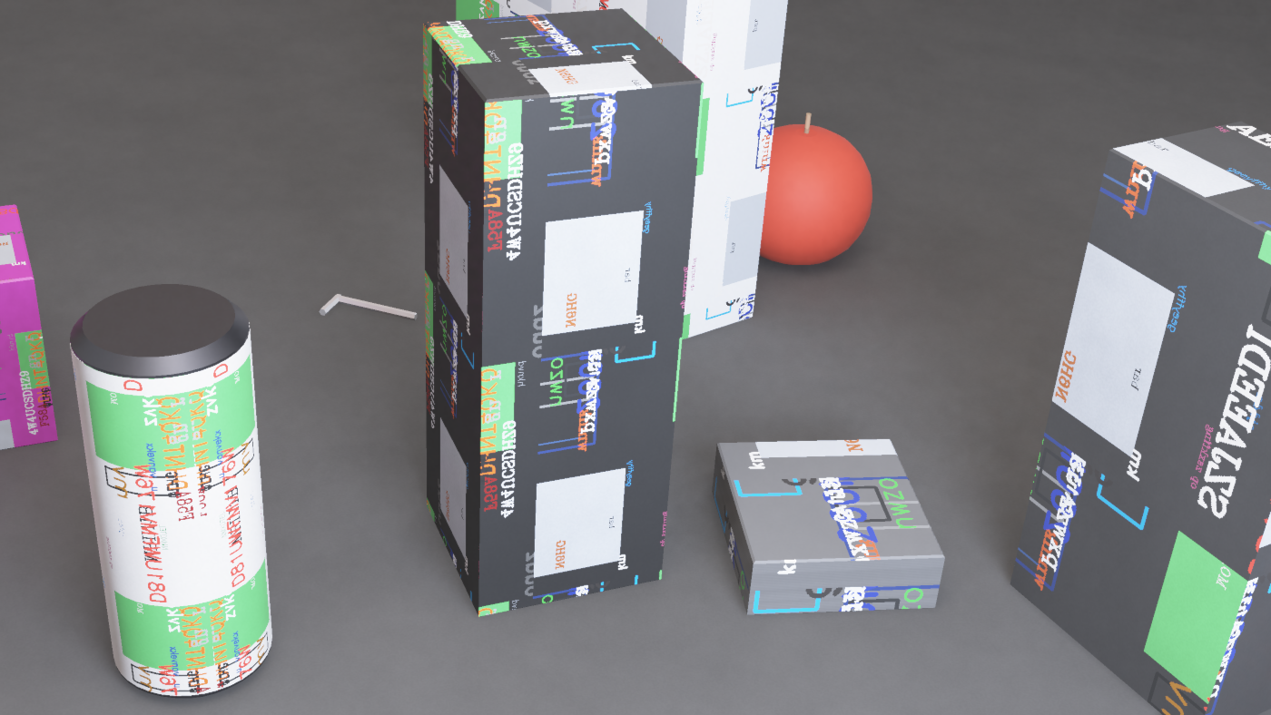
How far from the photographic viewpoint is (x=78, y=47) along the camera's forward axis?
1.04m

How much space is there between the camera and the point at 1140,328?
0.53 meters

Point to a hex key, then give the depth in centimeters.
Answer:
[368, 307], 77.3 centimeters

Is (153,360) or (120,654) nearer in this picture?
(153,360)

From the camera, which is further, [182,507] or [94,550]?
[94,550]

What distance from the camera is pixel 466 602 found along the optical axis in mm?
595

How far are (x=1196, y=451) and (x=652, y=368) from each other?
0.18 meters

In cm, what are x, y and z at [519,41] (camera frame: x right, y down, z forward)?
(-3.8, -10.3, 52.9)

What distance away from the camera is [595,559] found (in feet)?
1.95

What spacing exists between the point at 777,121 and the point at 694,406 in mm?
340

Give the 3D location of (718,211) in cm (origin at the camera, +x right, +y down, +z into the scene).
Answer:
(3.8, -6.7, 74.2)

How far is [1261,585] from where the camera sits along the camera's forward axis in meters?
0.52

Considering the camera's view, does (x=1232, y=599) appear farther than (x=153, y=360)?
Yes

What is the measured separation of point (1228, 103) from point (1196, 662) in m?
0.63

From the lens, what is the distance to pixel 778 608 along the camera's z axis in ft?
1.96

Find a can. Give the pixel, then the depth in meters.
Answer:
[175, 485], 0.495 meters

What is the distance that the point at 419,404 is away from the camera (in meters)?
0.71

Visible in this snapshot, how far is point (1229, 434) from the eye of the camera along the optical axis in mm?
510

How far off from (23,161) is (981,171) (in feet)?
1.79
